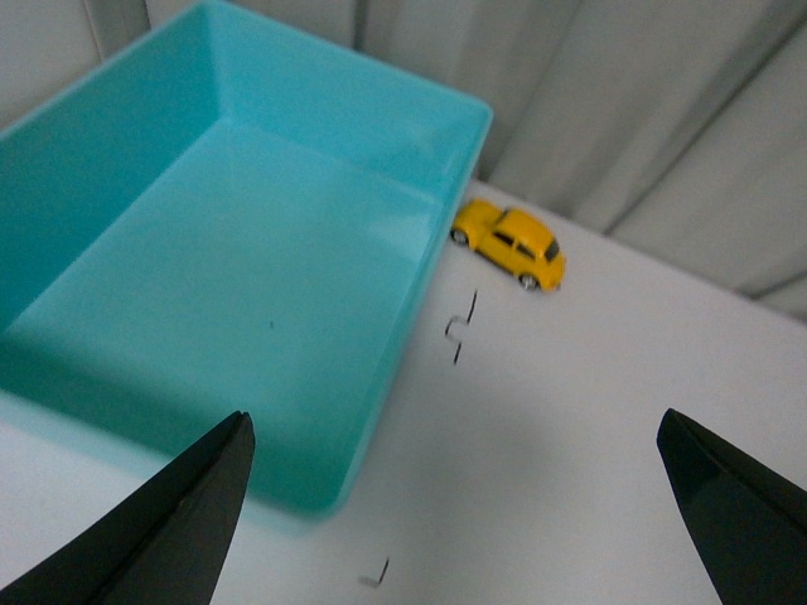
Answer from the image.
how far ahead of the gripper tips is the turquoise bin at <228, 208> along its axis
0.311 meters
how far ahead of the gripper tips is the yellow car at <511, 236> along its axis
0.299 meters
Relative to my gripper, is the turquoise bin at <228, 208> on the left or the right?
left
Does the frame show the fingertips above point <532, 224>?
no
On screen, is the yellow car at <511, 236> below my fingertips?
no
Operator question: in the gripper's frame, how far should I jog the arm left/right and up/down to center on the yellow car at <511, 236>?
0.078 meters to the right, then 0.081 meters down
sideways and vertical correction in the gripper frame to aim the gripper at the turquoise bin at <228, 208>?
0.148 meters to the left, then 0.061 meters down
